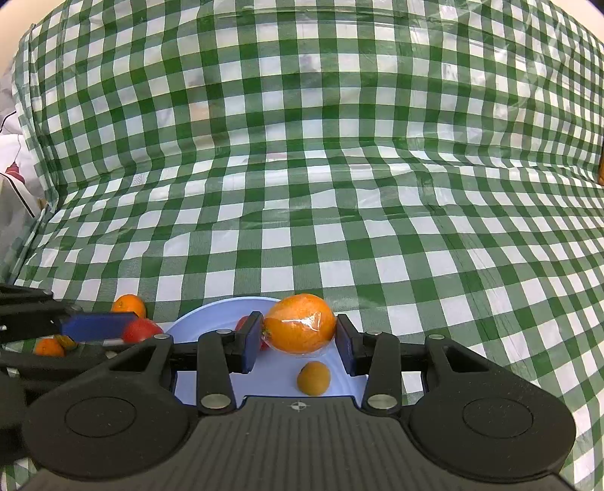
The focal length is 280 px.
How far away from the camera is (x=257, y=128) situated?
0.434m

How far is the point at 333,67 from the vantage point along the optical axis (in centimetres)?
37.5

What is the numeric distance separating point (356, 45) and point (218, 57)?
0.219m

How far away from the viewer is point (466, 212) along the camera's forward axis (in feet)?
1.156

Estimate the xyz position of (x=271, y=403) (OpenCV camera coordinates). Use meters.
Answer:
(-0.006, 0.033, 0.056)

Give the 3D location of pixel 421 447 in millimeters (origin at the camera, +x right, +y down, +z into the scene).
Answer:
(24, 38, 41)

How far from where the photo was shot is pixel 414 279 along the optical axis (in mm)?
287

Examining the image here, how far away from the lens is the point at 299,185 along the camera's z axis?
0.388 metres

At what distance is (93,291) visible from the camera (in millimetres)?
287

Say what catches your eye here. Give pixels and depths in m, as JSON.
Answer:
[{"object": "green checked cloth", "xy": [302, 189], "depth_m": 0.383}, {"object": "plate", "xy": [204, 321], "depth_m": 0.246}, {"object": "plastic-wrapped orange", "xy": [301, 323], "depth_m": 0.132}]

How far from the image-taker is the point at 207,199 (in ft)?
1.270

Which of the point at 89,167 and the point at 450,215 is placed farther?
the point at 89,167

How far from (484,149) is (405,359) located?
21.26 inches

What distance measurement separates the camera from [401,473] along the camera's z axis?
3.6 centimetres

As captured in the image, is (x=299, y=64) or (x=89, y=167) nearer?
(x=299, y=64)

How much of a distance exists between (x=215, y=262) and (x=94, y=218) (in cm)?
26.2

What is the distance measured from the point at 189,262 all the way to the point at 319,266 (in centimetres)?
15.0

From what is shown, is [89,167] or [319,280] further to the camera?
[89,167]
